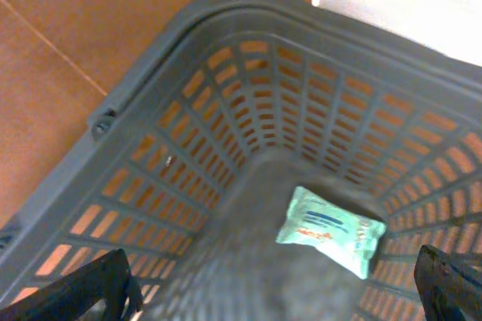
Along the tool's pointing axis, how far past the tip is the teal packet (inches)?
9.7 inches
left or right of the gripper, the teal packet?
right
